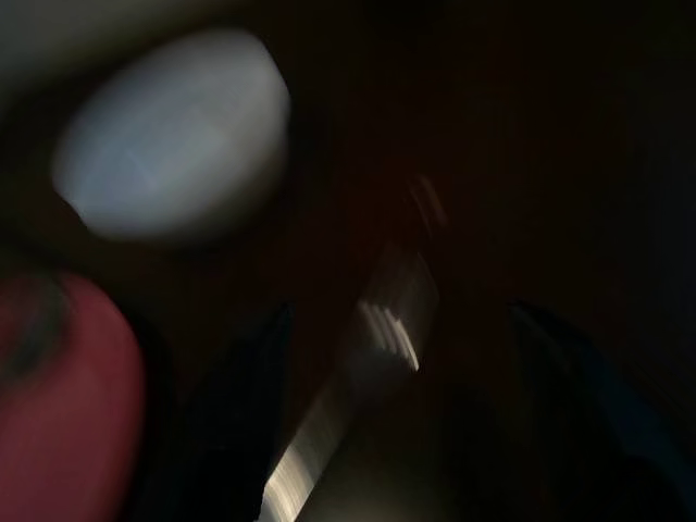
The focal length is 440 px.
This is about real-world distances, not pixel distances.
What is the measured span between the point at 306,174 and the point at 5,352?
0.191 meters

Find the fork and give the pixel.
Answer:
[370, 371]

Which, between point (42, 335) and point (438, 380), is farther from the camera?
point (42, 335)

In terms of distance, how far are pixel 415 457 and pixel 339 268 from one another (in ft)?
0.306

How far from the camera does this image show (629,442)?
0.215 feet

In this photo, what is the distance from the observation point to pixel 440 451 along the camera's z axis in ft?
0.500

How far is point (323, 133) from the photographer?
0.276 metres

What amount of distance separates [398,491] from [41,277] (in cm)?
26.1

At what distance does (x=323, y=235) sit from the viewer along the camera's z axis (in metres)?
0.230

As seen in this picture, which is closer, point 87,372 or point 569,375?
point 569,375

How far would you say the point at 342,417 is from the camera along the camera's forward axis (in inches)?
6.79

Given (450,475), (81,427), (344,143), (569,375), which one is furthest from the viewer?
(344,143)

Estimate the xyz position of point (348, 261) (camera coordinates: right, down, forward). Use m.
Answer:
(-0.001, 0.003, 0.216)

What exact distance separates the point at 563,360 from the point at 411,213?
0.144 metres

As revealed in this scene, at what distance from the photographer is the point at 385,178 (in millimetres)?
238

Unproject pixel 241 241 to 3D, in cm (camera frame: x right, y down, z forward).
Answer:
(-6.1, -0.8, 24.7)

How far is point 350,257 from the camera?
0.710 ft

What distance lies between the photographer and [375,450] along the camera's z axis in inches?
6.32
